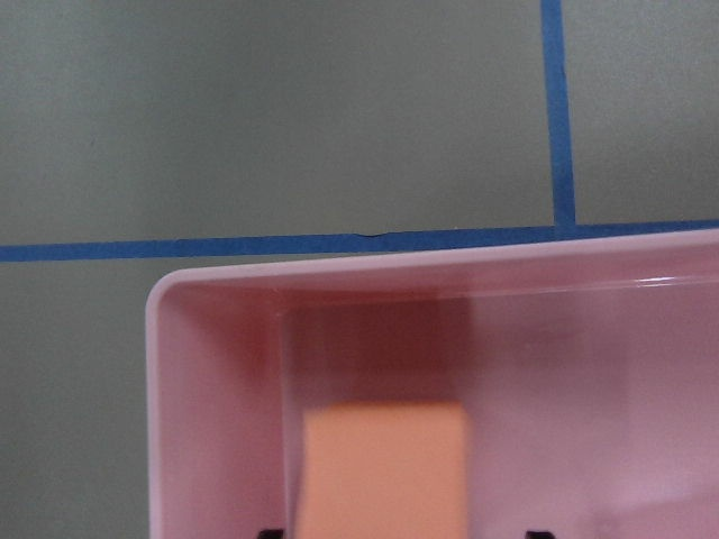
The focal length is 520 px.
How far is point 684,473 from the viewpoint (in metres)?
0.228

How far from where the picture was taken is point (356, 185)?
10.82 inches

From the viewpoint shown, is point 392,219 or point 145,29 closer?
point 392,219

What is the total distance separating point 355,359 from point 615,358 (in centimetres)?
12.2

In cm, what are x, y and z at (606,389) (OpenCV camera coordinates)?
(11.3, 5.6, 23.8)

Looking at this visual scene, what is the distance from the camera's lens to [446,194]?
0.264m

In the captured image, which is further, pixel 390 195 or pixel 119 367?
pixel 119 367

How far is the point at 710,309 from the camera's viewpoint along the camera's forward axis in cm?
23.2

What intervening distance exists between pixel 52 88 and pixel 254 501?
274 mm

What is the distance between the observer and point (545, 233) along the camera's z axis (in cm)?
25.4

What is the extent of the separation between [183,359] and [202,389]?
0.68 inches

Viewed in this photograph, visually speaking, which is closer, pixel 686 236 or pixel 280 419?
pixel 686 236

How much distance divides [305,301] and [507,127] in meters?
0.135

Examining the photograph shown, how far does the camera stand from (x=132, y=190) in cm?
30.3

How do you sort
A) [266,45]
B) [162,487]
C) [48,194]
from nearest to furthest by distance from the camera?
[162,487] < [266,45] < [48,194]

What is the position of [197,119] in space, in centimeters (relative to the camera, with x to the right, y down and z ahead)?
(-9.3, -8.5, 29.8)

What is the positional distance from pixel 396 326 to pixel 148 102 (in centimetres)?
19.6

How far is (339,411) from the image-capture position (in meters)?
0.204

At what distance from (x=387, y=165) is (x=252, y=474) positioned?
16.5 cm

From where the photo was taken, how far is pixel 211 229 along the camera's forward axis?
11.42 inches

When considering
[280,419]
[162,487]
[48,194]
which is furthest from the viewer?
[48,194]

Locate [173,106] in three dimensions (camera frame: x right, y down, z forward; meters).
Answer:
(-0.108, -0.094, 0.302)

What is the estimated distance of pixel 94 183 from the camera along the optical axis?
30.8 centimetres
